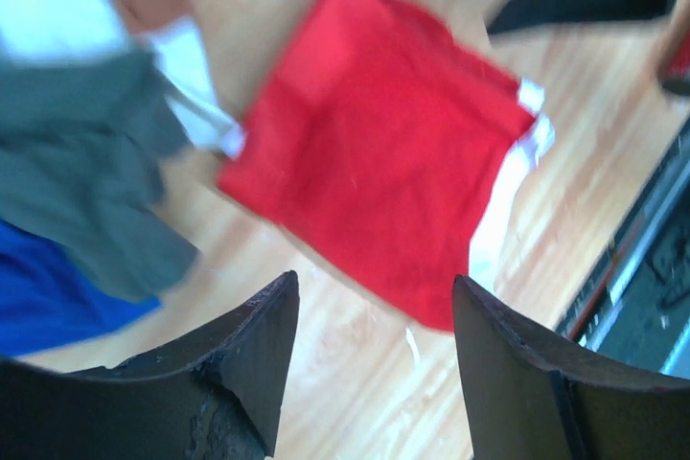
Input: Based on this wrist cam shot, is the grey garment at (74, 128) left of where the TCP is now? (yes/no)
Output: Yes.
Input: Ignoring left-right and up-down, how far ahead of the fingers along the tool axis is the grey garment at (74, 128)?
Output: 72mm.
